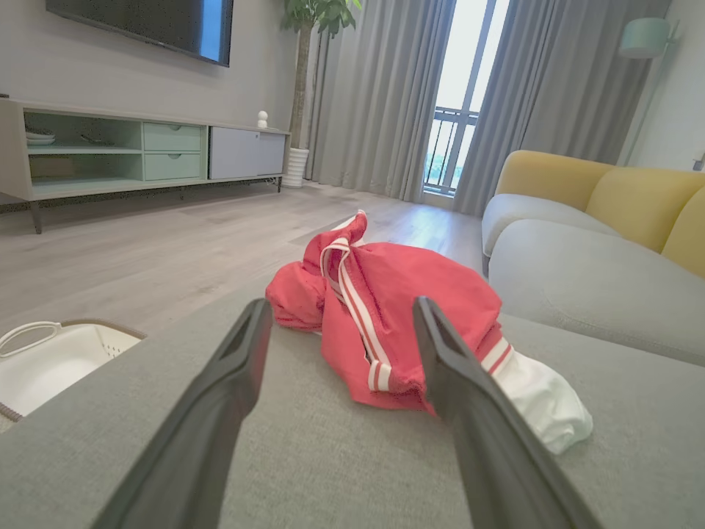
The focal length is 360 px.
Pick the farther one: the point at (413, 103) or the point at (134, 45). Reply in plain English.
Of the point at (413, 103) and the point at (134, 45), the one sitting further away is the point at (413, 103).
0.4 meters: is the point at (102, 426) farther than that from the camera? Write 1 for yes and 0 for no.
0
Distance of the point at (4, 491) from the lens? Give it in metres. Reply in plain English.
By my estimate, the point at (4, 491) is 0.18 meters from the camera.
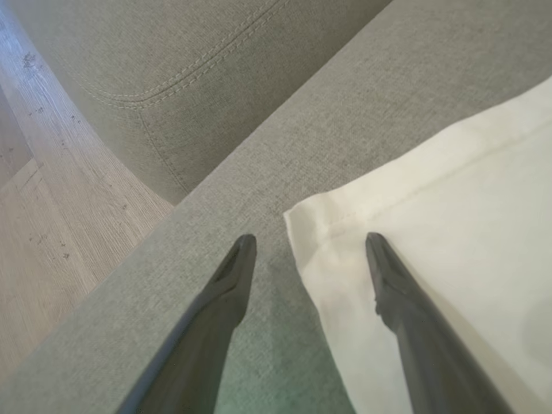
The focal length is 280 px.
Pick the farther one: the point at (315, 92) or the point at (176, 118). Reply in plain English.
Of the point at (315, 92) and the point at (176, 118), the one sitting further away is the point at (176, 118).
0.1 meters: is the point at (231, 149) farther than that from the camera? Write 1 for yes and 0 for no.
1
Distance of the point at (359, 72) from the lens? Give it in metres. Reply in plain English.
By my estimate, the point at (359, 72) is 0.15 meters from the camera.
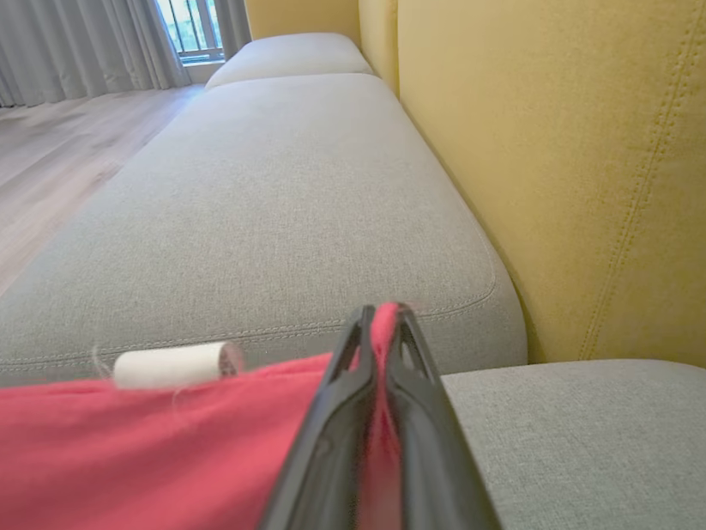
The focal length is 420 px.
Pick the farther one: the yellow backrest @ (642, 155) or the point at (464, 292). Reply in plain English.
Of the yellow backrest @ (642, 155) and the point at (464, 292), the one sitting further away is the point at (464, 292).
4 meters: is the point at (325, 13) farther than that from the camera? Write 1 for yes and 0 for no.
0
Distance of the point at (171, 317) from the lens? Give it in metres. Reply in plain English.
By my estimate, the point at (171, 317) is 0.39 meters from the camera.
